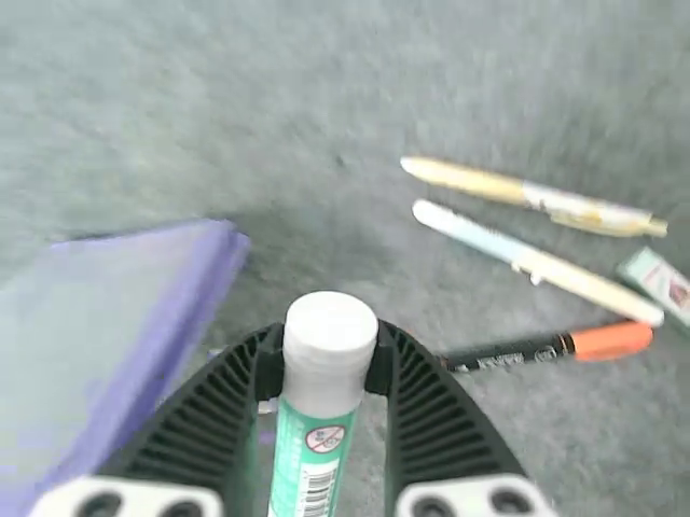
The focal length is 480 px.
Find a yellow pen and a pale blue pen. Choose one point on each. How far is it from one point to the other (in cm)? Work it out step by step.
Yellow pen: at (529, 195), depth ≈ 26.7 cm
Pale blue pen: at (538, 264), depth ≈ 26.4 cm
Gap in the image plane ≈ 3.8 cm
Depth gap = 26.7 - 26.4 = 0.3 cm
Distance = sqrt(gap in the image plane^2 + depth gap^2) = sqrt(3.8^2 + 0.3^2) = 3.8 cm
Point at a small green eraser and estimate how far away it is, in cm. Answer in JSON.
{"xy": [656, 282], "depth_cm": 25.2}
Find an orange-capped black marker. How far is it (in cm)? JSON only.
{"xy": [550, 347], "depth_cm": 26.9}
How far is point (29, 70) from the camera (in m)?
0.314
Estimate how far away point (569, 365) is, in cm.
26.9
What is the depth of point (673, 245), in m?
0.264
